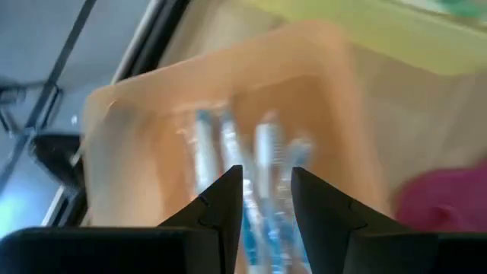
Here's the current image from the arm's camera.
Is the pointing axis of your fingers within 4 cm of the toothbrush at column 205, row 153? Yes or no?
Answer: no
Along the gripper's forward direction, how far do the fingertips have left to the toothbrush at column 205, row 153?
Answer: 9.3 cm
